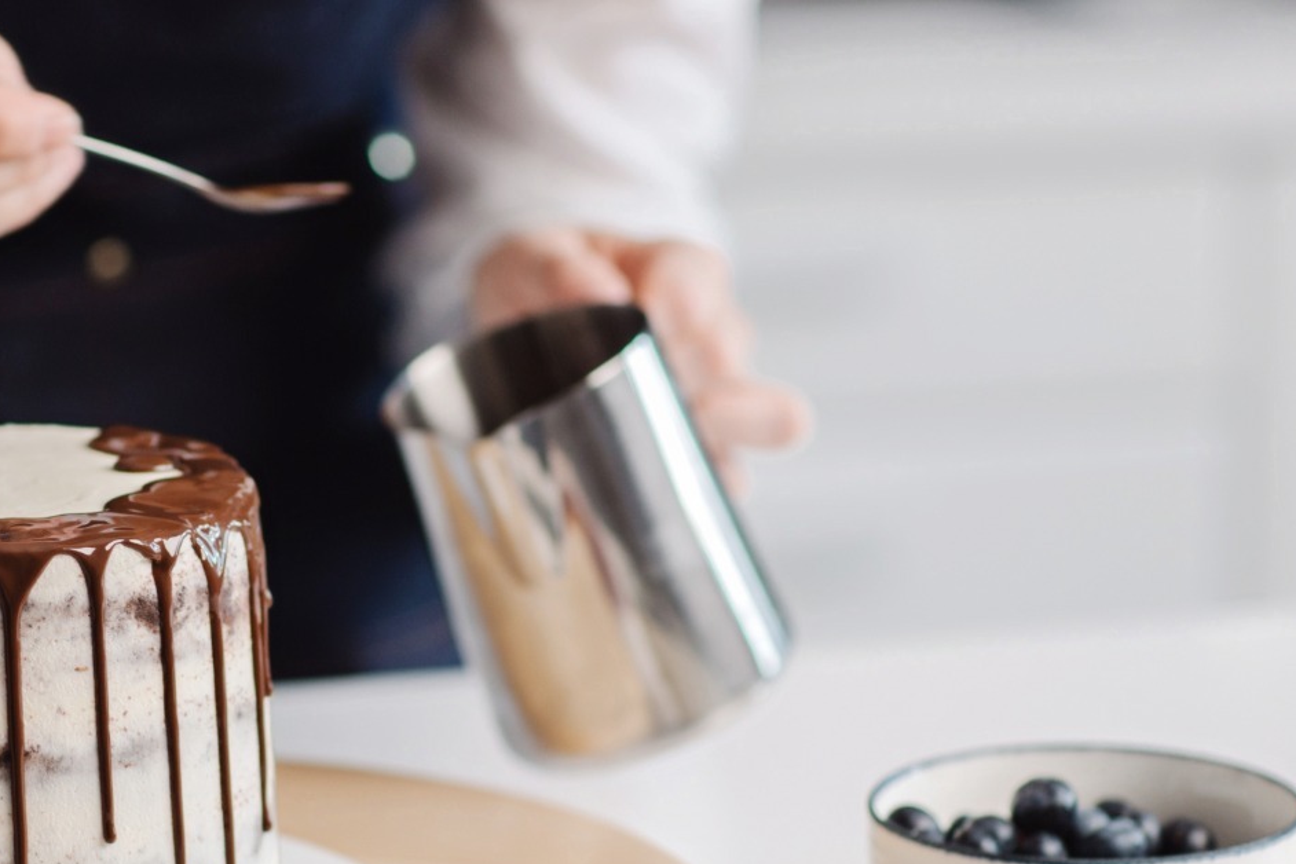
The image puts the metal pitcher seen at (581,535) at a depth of 1024mm.
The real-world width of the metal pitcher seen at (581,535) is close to 86mm.
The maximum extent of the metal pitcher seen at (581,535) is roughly 130mm.
